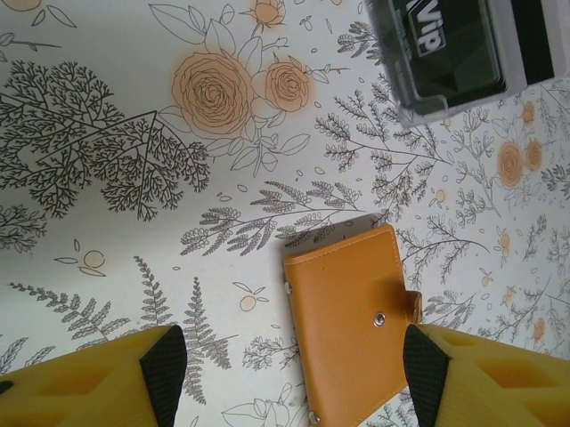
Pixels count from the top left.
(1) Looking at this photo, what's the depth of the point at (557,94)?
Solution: about 33.5 cm
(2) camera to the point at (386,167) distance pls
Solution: about 22.2 cm
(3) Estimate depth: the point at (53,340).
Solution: about 13.4 cm
